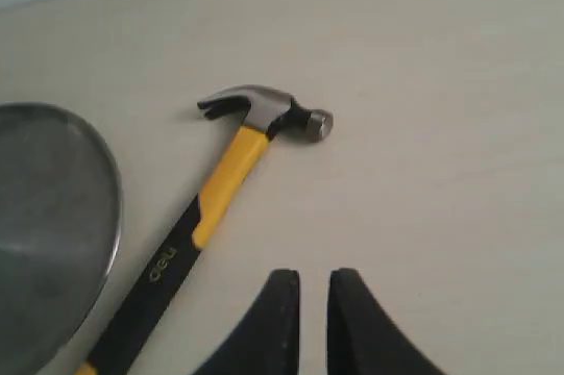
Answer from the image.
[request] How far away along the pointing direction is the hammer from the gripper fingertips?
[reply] Still 237 mm.
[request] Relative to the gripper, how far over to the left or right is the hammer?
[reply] Looks like 77 mm left.
